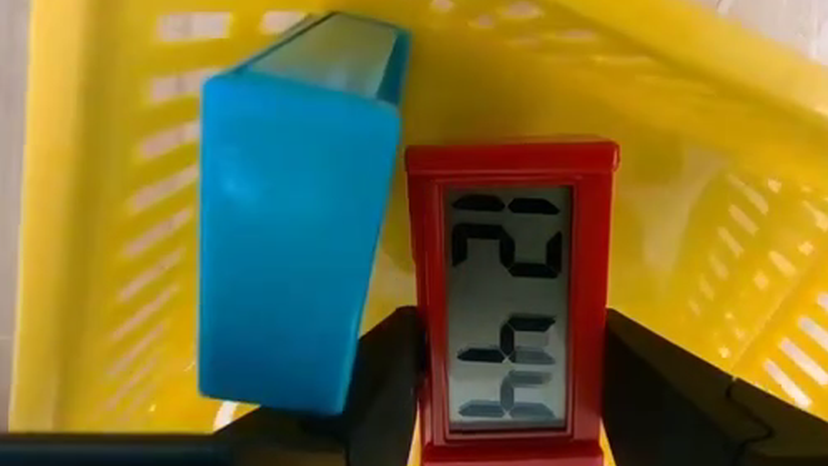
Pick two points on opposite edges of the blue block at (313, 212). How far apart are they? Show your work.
Actual size ≈ 1.9 cm
Endpoints: (200, 202), (384, 219)
Apparent size = sqrt((384 - 200)^2 + (219 - 202)^2) = 185 px
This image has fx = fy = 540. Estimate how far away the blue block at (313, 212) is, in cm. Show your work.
Depth = focal length * actual size / apparent size = 540 * 1.9 / 185 = 5.5 cm
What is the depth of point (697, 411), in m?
0.07
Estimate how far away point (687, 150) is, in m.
0.12
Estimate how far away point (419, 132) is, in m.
0.11
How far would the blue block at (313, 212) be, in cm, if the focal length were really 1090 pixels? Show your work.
Depth = focal length * actual size / apparent size = 1090 * 1.9 / 185 = 11.2 cm
